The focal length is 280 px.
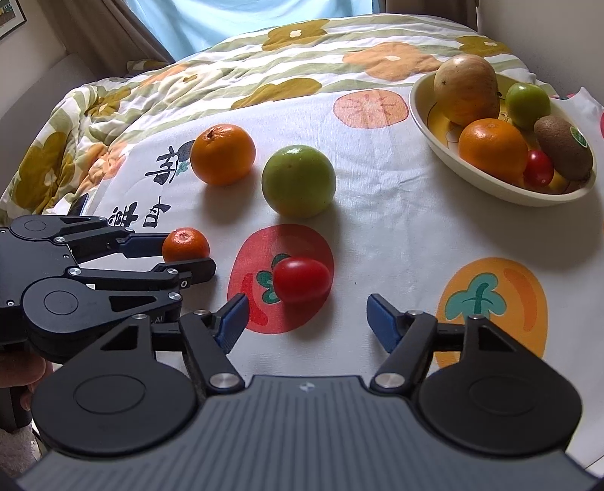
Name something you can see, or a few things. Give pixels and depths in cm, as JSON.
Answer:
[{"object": "soft printed cloth", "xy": [396, 234], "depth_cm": 19.3}, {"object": "cream oval bowl", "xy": [487, 181], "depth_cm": 16.4}, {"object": "red cherry tomato", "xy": [302, 280], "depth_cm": 16.8}, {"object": "floral quilt", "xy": [170, 87], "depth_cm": 87.6}]

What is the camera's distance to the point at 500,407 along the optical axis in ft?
0.130

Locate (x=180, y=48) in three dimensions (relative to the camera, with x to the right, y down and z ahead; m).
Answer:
(-0.733, -1.078, 1.273)

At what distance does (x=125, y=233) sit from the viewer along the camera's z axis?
17.6cm

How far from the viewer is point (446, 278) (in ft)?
0.552

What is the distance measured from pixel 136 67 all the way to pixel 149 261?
1644 millimetres

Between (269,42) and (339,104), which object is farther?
(269,42)

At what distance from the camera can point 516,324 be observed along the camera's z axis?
0.453ft

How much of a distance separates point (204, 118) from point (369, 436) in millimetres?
390

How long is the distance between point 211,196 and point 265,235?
0.076m

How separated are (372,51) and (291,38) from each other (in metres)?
0.368

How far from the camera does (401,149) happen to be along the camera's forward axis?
0.237m

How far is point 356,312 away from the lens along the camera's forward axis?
170 mm

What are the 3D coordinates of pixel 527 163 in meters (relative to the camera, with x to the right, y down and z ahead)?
(0.182, -0.056, 0.172)

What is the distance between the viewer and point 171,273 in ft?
0.506

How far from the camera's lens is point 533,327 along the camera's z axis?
133 millimetres

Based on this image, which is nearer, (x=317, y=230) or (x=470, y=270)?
(x=470, y=270)

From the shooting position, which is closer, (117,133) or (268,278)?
(268,278)
